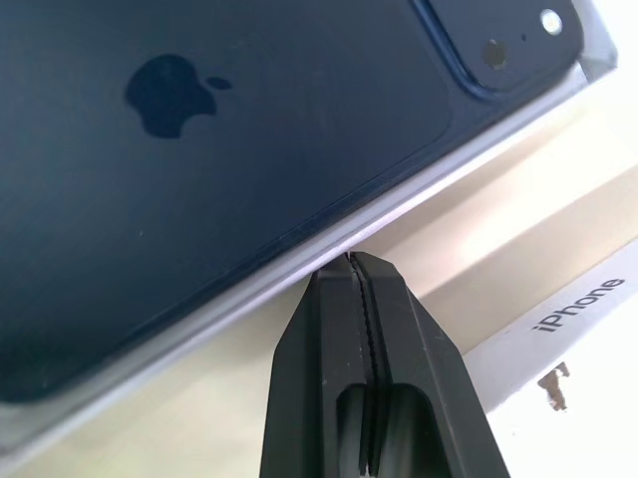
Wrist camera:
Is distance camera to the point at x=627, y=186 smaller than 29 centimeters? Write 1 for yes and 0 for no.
1
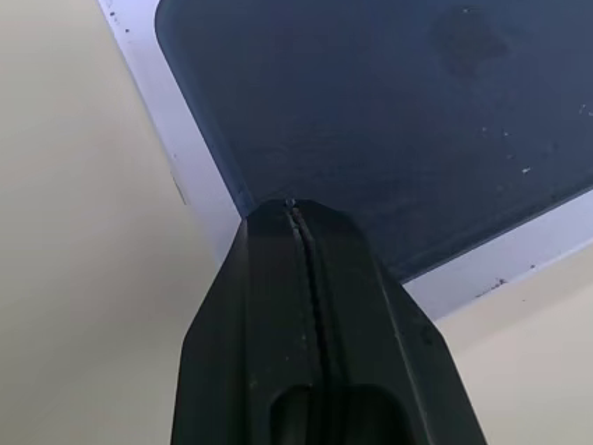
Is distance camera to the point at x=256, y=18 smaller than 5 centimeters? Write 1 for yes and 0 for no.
0
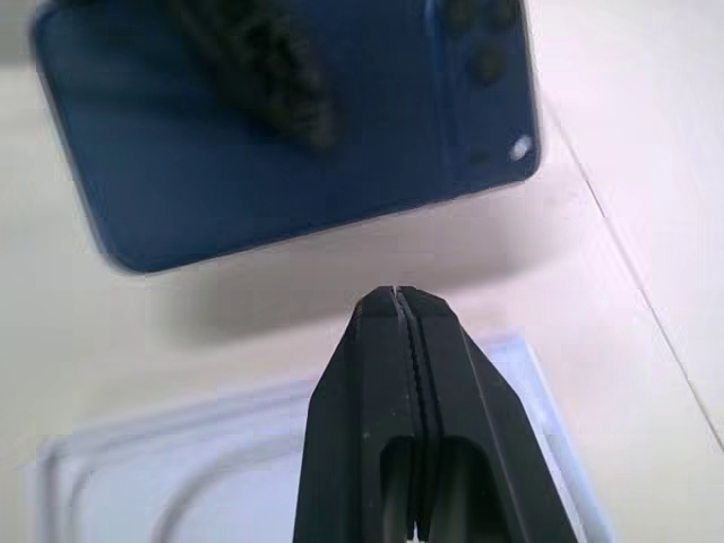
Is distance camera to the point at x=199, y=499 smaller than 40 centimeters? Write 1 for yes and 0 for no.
1
